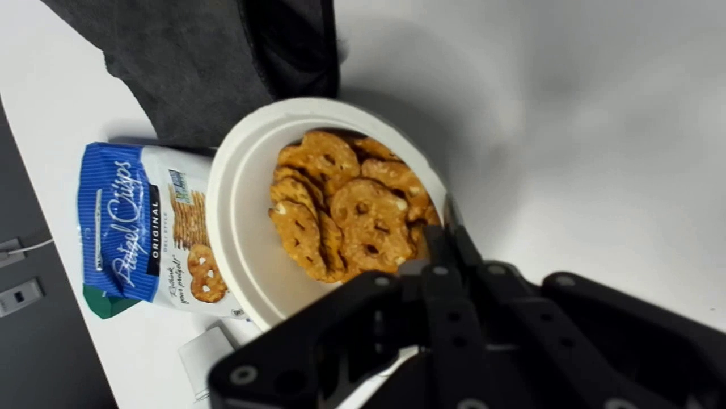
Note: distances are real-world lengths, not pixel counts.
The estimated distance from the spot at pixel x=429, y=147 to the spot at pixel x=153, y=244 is 23.5 cm.
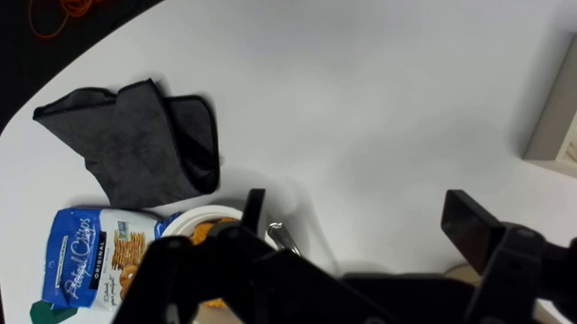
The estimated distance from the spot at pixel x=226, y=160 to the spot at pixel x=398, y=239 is 22.4 cm.
